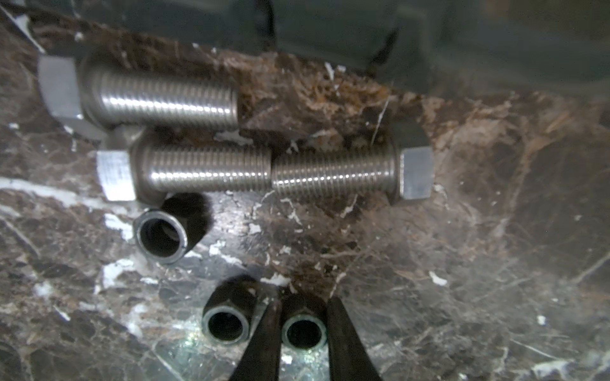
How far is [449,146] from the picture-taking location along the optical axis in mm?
83

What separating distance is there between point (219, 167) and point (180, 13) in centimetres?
5.1

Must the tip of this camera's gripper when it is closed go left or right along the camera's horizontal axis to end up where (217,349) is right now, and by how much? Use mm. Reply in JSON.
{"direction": "left", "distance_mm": 43}

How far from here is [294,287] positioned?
0.099 m

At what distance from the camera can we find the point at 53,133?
0.083m

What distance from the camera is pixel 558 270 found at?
0.316 ft

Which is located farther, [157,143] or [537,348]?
[537,348]

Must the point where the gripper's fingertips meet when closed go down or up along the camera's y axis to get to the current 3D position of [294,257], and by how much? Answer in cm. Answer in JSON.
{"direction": "up", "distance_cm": 2.2}

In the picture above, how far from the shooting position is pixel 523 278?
9.7 cm

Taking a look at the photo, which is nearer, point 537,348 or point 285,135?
point 285,135

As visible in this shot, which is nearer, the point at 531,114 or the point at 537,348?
the point at 531,114

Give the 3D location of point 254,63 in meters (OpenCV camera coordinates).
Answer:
(-0.018, -0.042, 0.076)

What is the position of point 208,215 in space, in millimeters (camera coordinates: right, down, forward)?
(-41, 11, 91)

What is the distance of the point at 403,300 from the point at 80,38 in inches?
6.34

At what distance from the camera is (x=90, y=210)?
0.091 m

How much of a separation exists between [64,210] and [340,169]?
0.116 m

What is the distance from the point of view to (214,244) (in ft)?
0.308

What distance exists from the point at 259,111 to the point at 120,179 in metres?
0.048

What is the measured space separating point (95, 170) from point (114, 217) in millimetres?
19

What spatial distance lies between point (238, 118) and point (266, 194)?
30 millimetres

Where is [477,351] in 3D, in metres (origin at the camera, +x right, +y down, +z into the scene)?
(0.087, 0.077, 0.108)

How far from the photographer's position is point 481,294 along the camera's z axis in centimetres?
10.0

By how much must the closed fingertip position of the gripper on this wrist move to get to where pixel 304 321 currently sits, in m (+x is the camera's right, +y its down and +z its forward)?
(0.001, 0.006, 0.003)

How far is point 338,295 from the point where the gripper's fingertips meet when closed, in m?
0.018

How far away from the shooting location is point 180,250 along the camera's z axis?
0.081 meters
